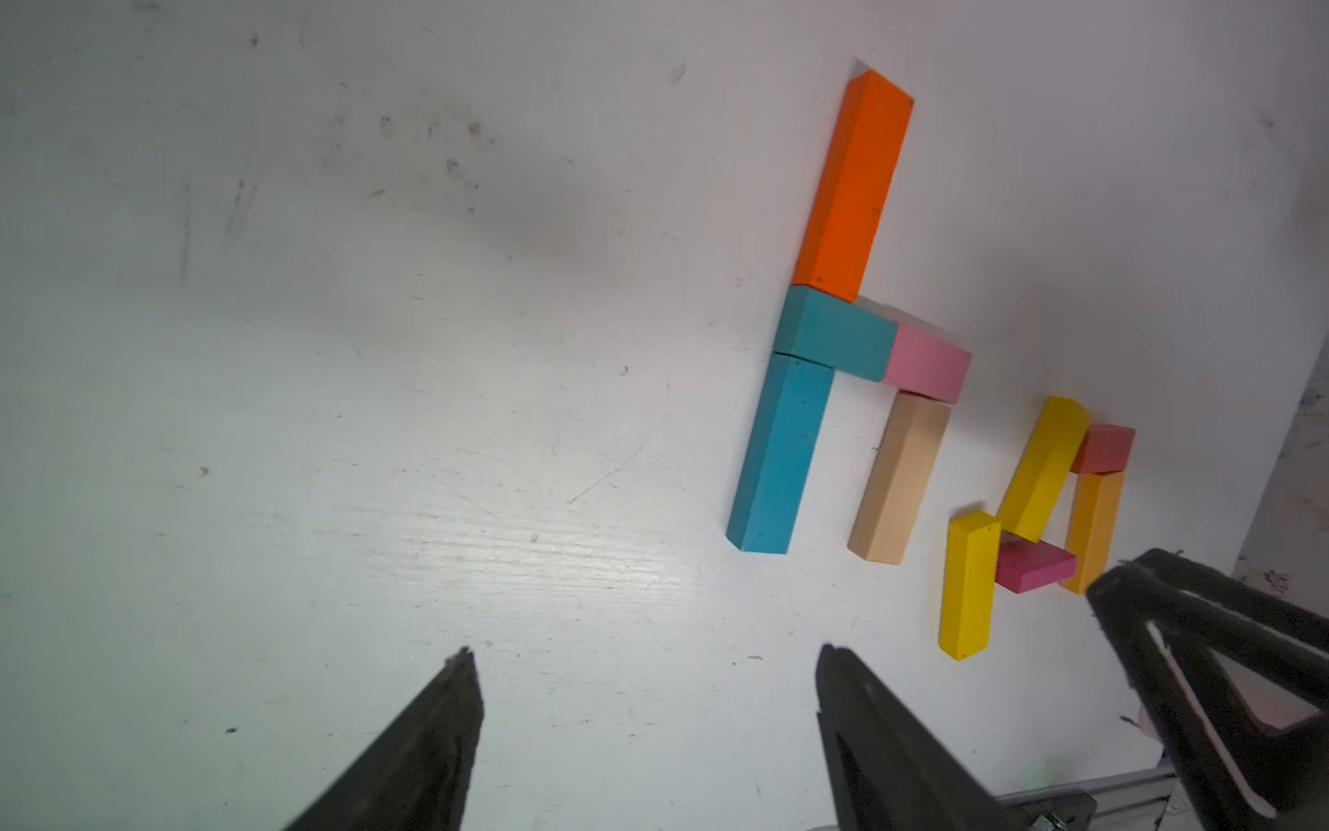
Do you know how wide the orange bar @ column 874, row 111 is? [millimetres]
31 millimetres
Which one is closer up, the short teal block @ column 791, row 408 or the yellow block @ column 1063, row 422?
The short teal block
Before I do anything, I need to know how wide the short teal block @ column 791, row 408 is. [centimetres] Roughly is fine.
3 centimetres
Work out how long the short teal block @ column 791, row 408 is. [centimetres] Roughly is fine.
9 centimetres
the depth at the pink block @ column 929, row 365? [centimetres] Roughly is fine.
25 centimetres
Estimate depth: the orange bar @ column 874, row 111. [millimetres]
203 millimetres
